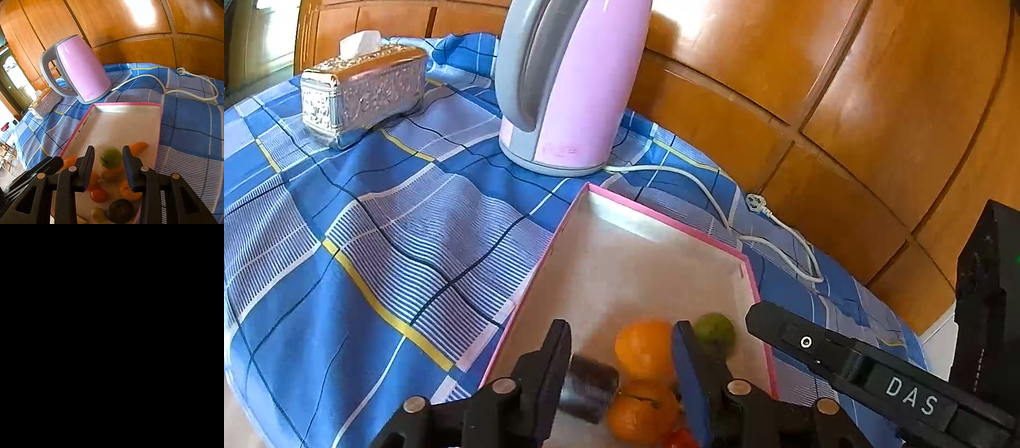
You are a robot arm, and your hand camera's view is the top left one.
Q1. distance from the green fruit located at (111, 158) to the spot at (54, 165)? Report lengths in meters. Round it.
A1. 0.08

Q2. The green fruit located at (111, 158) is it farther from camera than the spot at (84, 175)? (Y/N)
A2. Y.

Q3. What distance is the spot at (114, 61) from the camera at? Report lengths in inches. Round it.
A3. 18

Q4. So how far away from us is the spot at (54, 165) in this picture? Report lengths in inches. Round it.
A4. 4

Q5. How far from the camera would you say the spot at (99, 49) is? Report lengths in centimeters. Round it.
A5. 45

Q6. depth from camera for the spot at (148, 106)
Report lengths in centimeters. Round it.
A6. 23

